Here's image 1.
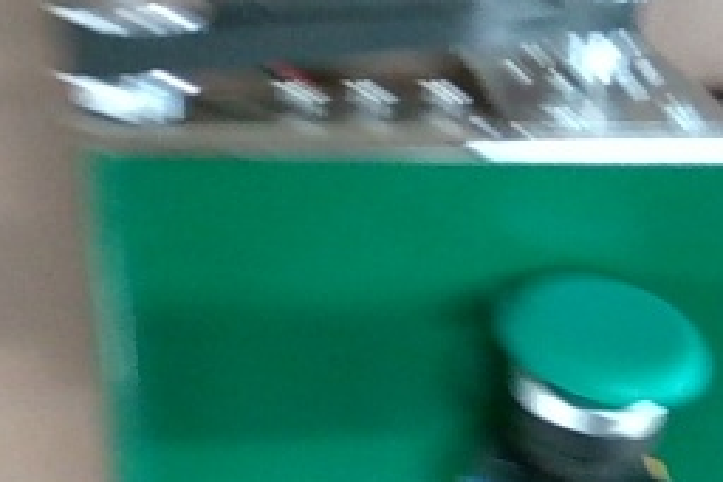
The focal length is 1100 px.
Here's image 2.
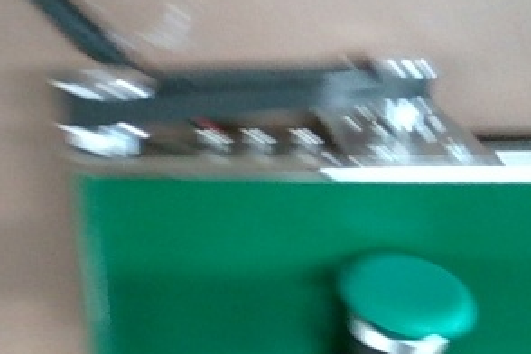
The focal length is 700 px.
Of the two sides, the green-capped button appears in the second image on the right.
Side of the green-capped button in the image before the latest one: right.
